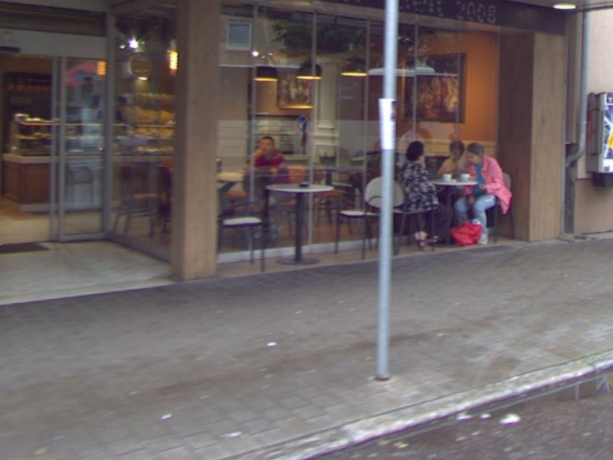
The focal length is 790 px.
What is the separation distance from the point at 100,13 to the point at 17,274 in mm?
3583

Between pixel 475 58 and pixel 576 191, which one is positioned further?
pixel 475 58

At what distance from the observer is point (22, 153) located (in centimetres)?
1248

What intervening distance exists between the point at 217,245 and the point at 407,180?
2281mm

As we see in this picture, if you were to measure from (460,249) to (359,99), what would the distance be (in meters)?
5.09

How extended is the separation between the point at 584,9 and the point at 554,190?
2338mm

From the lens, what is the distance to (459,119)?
9.84 m

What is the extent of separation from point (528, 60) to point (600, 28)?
1.29m

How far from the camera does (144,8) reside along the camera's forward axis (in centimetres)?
977

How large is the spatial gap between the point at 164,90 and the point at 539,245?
9.15 m

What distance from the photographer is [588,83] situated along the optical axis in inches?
385

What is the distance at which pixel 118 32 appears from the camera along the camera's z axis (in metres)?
9.70

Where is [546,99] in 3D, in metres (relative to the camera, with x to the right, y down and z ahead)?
(3.09, -1.59, 9.68)

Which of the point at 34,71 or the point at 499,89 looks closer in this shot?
the point at 499,89

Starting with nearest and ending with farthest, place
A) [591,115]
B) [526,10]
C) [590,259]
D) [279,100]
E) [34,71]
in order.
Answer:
[590,259] < [526,10] < [591,115] < [34,71] < [279,100]

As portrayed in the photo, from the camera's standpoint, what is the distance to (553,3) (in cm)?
938

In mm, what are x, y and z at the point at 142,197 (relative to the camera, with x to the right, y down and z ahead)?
(-1966, -402, 10012)

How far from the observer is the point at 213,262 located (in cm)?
819

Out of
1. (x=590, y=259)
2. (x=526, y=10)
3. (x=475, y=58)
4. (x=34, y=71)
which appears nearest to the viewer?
(x=590, y=259)

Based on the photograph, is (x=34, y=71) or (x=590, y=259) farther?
(x=34, y=71)

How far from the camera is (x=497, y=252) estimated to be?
8.92 metres

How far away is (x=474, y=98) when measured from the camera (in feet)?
36.6

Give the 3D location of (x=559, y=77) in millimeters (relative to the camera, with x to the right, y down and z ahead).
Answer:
(3308, -1883, 9794)
